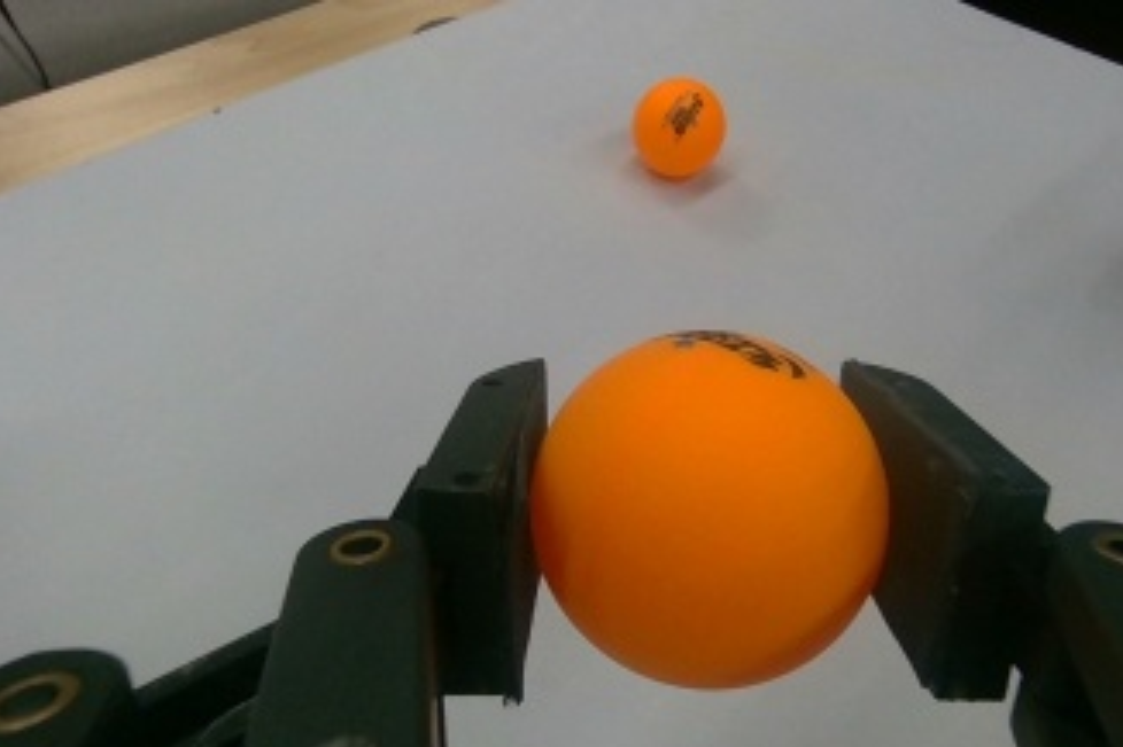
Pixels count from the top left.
1. If I'm looking through this camera, how far away is the orange ball @ x=680, y=125?
A. 7 in
B. 12 in
C. 4 in
D. 20 in
B
2. For the orange ball @ x=680, y=125, is its width over 3.1 in?
A. No
B. Yes
A
